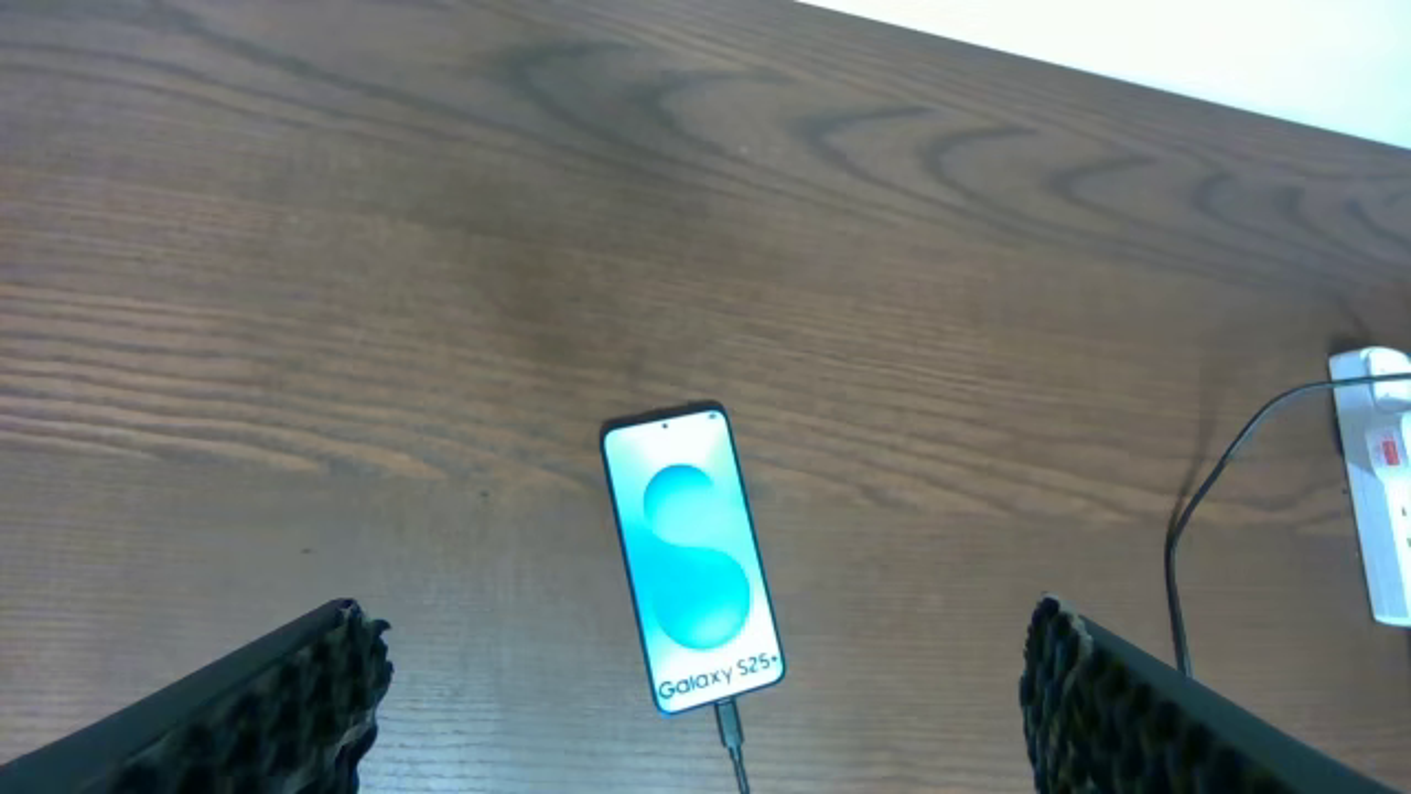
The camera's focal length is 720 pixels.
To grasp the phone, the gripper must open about 2.9 inches.
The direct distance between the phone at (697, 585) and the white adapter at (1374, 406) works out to 20.7 inches.
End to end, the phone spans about 6.3 inches.
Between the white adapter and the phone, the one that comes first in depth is the phone.
